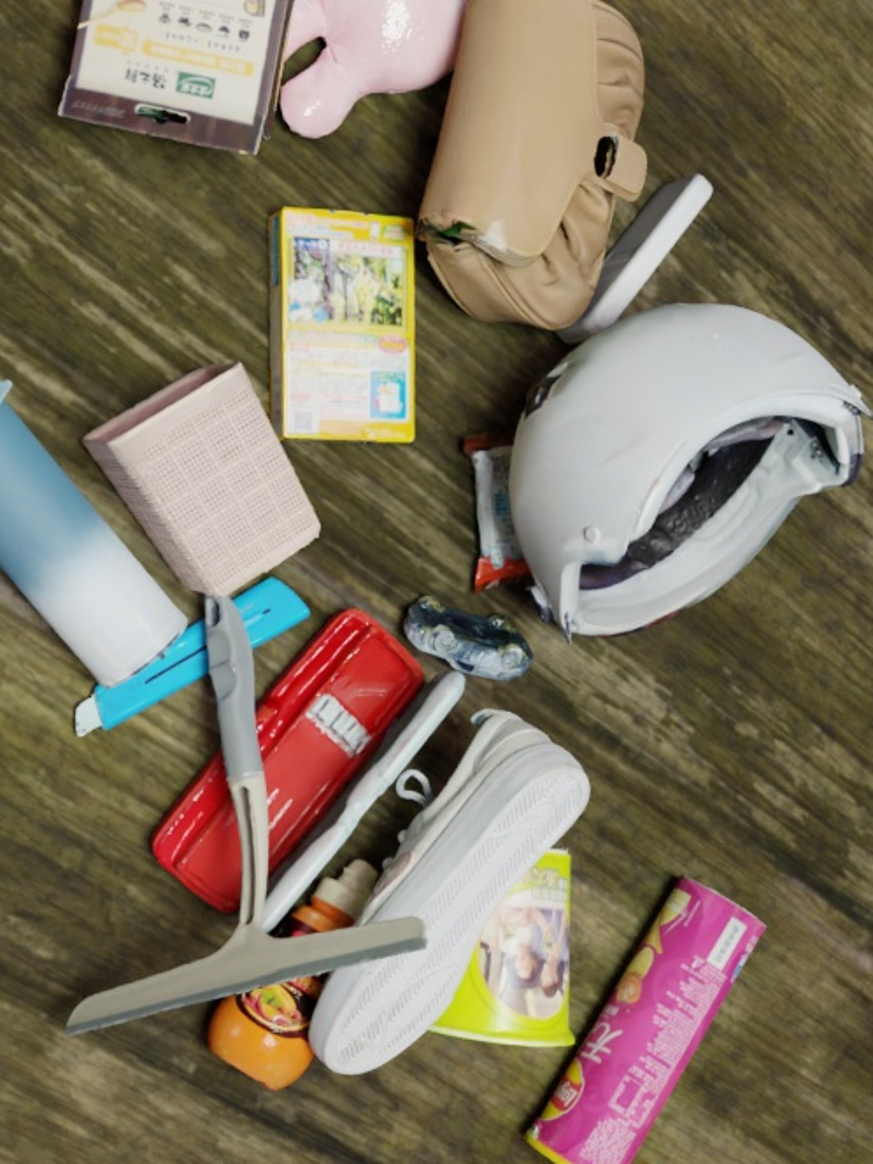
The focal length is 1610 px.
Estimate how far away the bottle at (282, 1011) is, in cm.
100.5
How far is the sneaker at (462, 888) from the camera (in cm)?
96.9
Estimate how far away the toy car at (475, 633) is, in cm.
104.1
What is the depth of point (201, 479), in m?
0.90
